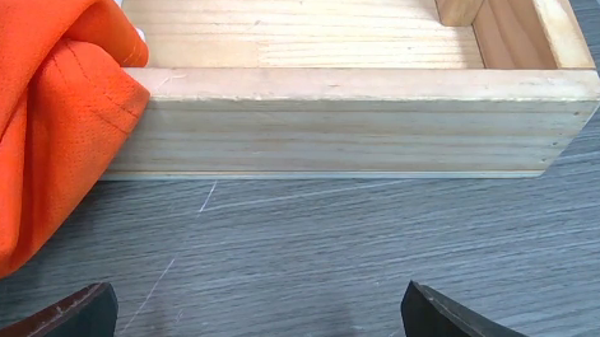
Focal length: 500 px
Distance of the wooden tray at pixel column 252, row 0 from the gripper fingertips, in m?
0.196 m
